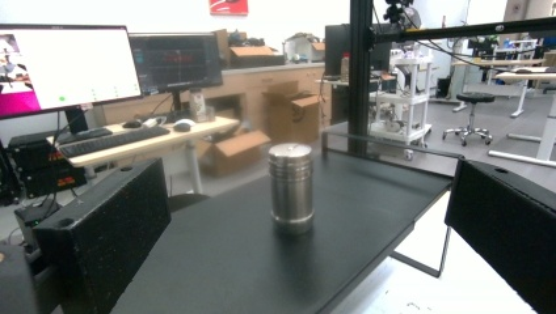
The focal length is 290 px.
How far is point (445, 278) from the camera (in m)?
0.399
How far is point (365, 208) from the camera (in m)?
0.306
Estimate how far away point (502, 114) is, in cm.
383.9
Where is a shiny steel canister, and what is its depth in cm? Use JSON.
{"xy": [290, 161], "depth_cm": 24.5}
